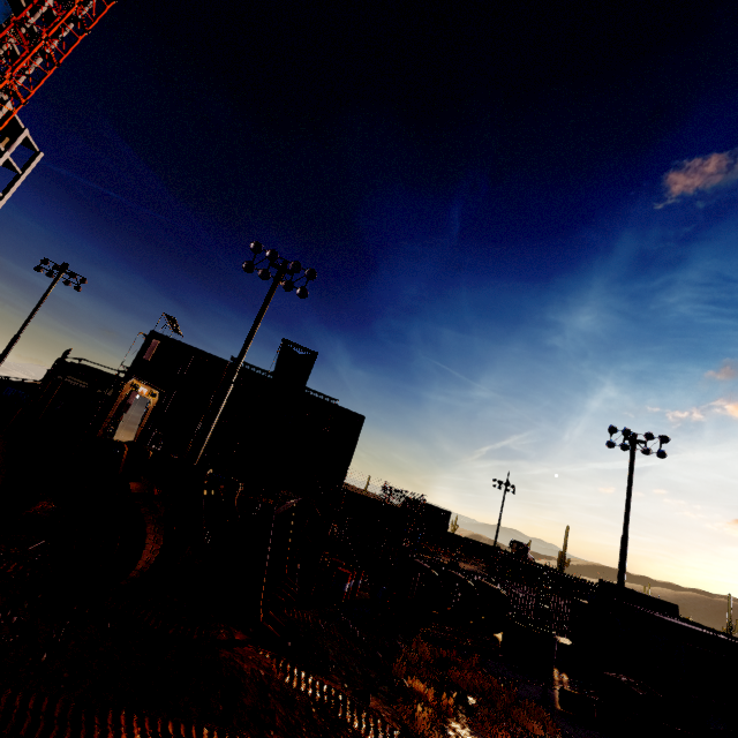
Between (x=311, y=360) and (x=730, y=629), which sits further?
(x=730, y=629)

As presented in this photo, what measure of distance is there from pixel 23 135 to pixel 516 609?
8086 cm

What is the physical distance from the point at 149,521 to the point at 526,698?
10473mm

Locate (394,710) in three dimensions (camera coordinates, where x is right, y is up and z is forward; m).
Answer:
(0.48, -6.36, 6.87)

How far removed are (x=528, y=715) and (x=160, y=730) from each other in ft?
26.0

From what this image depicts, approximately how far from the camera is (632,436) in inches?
835

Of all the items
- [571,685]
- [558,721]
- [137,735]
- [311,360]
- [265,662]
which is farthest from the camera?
[311,360]

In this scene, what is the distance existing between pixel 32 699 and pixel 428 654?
348 inches

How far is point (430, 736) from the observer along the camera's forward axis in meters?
6.38

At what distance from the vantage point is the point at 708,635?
12195 mm

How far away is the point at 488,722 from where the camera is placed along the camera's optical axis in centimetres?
769

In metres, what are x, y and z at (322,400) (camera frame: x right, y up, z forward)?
(-5.25, -3.56, 41.47)

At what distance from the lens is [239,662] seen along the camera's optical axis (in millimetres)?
6289

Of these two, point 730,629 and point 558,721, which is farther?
point 730,629

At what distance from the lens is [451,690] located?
875 centimetres

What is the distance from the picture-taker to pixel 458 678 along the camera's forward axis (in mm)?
9375

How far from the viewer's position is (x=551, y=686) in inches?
443

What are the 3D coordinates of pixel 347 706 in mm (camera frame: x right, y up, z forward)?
(-364, -5756, 6297)

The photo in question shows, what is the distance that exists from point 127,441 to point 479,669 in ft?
37.9

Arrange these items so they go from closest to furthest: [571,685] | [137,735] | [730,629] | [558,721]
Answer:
[137,735]
[558,721]
[571,685]
[730,629]

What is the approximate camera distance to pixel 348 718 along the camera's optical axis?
6.01m

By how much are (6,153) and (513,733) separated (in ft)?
227

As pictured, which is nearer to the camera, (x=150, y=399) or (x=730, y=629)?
(x=150, y=399)
